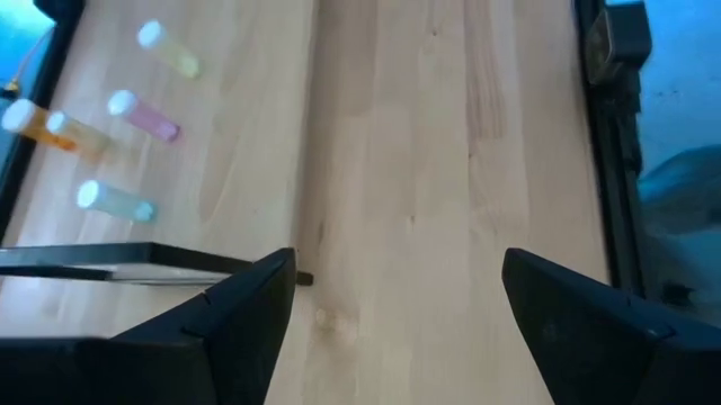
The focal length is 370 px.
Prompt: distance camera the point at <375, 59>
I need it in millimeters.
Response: 389 millimeters

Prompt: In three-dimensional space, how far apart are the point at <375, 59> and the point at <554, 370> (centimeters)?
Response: 36.5 centimeters

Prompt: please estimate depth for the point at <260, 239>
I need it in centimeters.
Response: 31.4 centimeters

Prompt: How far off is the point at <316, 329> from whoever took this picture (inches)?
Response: 12.7 inches

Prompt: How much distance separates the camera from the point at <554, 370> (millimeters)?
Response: 81 millimeters

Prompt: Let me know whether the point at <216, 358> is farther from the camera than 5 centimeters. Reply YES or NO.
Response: YES

